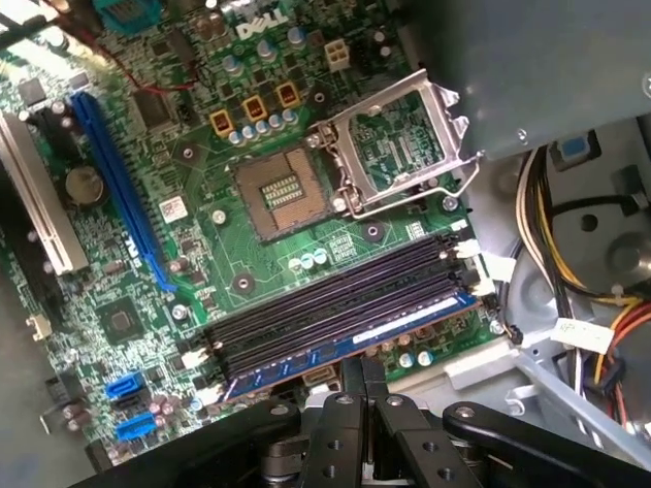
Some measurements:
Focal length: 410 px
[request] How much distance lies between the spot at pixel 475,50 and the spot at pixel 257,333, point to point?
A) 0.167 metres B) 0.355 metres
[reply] A
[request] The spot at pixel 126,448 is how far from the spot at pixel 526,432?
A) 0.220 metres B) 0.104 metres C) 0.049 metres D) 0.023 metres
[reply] A
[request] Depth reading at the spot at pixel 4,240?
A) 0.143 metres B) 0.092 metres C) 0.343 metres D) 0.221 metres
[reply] D
